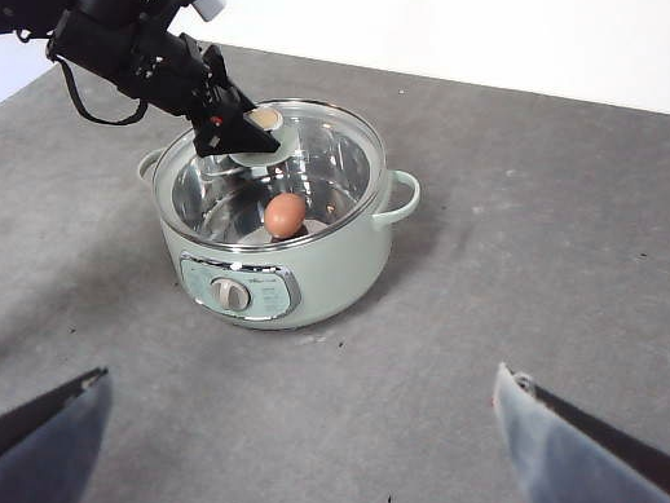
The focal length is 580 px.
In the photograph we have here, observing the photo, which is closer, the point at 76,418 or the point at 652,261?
the point at 76,418

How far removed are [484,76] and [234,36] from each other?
457 mm

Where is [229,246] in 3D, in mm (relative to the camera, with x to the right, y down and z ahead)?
(-95, -5, 523)

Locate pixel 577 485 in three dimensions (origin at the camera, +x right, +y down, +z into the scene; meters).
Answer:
(0.042, 0.041, 0.103)

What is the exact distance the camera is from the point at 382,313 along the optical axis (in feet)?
2.038

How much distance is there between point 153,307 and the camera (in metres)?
0.653

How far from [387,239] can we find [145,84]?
276mm

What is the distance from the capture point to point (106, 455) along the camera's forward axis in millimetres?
530

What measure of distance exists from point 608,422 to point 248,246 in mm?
353

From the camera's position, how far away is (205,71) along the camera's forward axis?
49.2cm

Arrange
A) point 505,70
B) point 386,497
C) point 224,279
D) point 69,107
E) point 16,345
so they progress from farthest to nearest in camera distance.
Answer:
point 69,107, point 505,70, point 16,345, point 224,279, point 386,497

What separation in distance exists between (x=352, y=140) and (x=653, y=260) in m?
0.347

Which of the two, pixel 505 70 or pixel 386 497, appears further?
pixel 505 70

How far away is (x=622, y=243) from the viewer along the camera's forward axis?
0.661 m

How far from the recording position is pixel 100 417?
118mm

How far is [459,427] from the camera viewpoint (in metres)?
0.525

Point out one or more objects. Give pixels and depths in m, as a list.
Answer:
- brown-orange egg (285, 214): 0.630 m

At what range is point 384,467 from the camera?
1.653 ft
